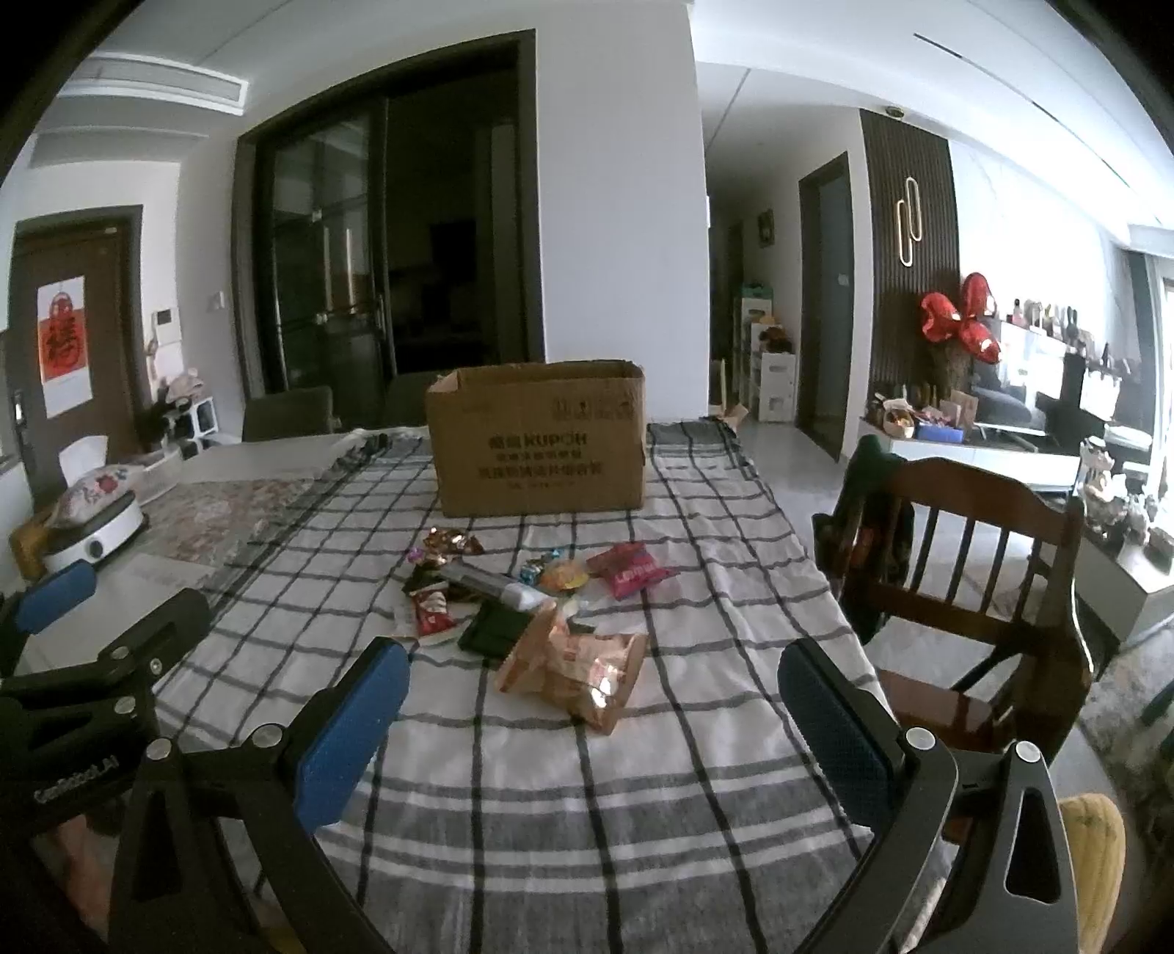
Question: Where, left or right, would the wooden chair seen at (x=979, y=494) be in a top-bottom flipped copy of the picture?
Answer: Right

Question: Sweeping the pink packet seen at (x=629, y=569) away from the red packet seen at (x=431, y=613) means moving it which way in the image, left or right?
Answer: Right

